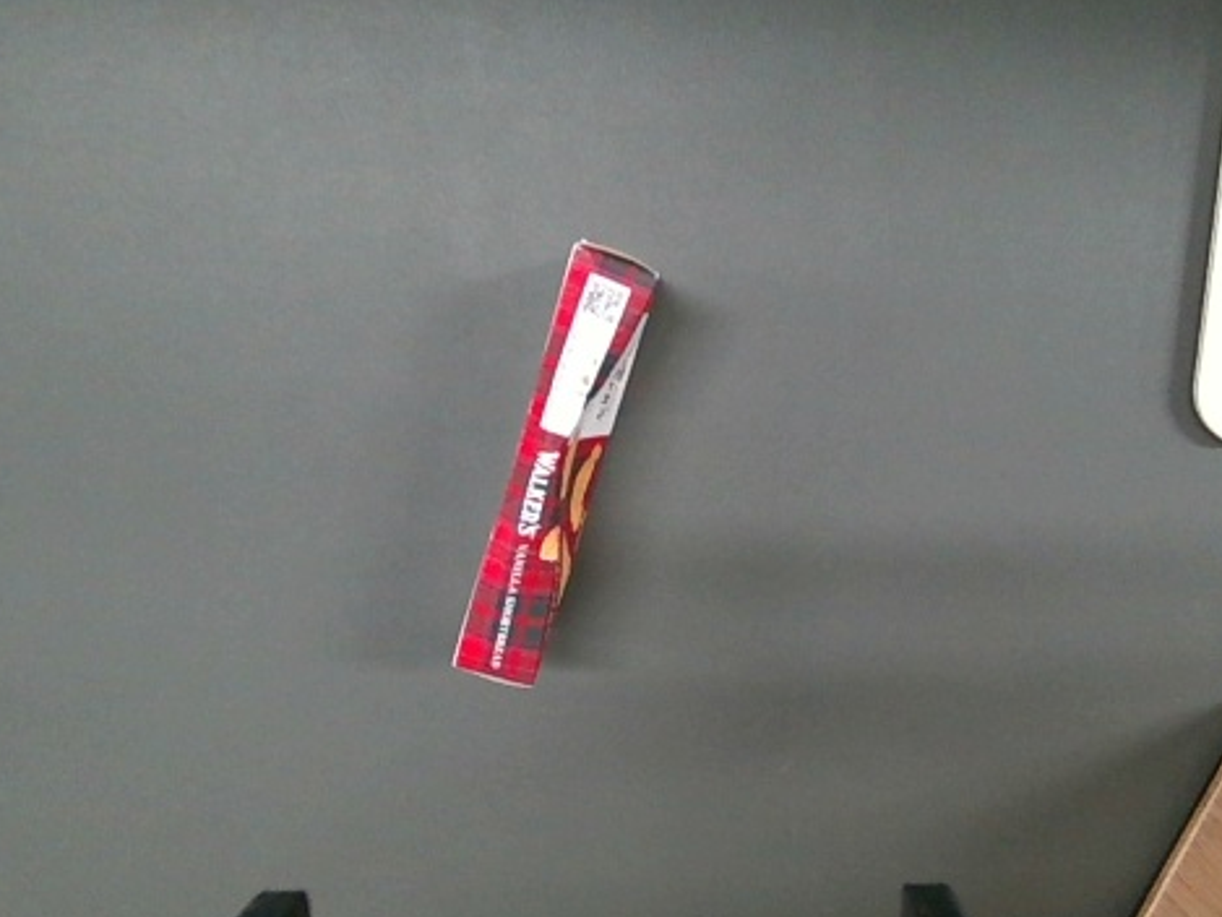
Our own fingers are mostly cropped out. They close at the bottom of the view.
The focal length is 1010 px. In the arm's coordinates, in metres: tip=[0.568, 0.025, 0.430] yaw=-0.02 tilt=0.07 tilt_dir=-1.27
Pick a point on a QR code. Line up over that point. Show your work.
QR code: pixel (605, 298)
Where the gripper would land: (631, 489)
Gap right in the image ≈ -0.008 m
Gap up in the image ≈ 0.103 m
Image right, in the arm's axes = (cos(yaw), sin(yaw)) = (cos(-0.02), sin(-0.02)) = (1.000, -0.020)
Image up, in the arm's axes = (-sin(yaw), cos(yaw)) = (0.020, 1.000)
Move = gap right * image right + gap up * image up = -0.008 * (1.000, -0.020) + 0.103 * (0.020, 1.000) = (-0.006, 0.103) m
Target = tip + move = (0.568, 0.025) + (-0.006, 0.103) = (0.562, 0.128) m
Distance to move = sqrt((-0.006)^2 + 0.103^2) = 0.103 m
Lined up already (within 0.02 m)? 0.103 >= 0.02, so no
